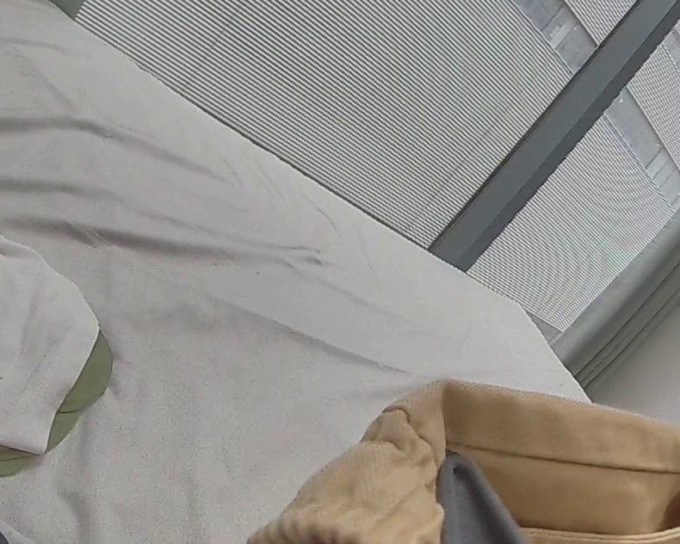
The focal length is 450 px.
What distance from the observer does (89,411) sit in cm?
32.3

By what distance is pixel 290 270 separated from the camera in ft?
2.267

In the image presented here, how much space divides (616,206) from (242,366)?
1.575 m

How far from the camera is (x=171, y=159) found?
709 mm

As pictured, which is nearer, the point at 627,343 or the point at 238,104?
the point at 238,104

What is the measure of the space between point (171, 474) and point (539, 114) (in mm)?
1464

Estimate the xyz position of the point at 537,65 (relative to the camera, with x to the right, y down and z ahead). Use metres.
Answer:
(0.626, -0.665, 1.248)

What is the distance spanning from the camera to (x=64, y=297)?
348 mm

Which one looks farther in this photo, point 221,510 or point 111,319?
point 111,319

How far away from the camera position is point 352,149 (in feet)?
4.239

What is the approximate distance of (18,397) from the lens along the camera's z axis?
0.269 m

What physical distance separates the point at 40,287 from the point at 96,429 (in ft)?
0.385

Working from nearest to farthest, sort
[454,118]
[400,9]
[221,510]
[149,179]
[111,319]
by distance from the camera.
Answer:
[221,510], [111,319], [149,179], [400,9], [454,118]

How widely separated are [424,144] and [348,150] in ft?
0.809

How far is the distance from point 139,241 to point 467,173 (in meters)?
1.168

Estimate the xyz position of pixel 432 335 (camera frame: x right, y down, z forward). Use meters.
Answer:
(0.175, 0.123, 0.843)

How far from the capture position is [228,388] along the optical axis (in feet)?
1.417

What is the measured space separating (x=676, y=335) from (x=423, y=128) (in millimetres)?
1470

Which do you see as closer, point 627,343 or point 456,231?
point 456,231

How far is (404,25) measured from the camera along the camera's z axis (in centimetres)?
111.6

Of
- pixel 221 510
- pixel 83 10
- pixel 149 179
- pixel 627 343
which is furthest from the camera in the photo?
pixel 627 343

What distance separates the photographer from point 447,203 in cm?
146.9

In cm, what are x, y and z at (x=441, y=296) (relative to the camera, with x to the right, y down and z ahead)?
(24.7, 6.2, 108.1)
